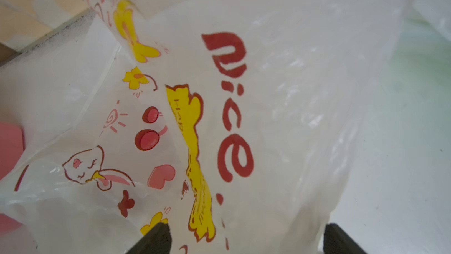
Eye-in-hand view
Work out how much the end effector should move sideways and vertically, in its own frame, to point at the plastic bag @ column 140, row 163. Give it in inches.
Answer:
left 5.0 in, down 1.8 in
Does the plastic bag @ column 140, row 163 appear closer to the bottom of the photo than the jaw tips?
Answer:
no
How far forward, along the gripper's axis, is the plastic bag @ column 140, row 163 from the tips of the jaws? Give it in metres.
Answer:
0.115 m
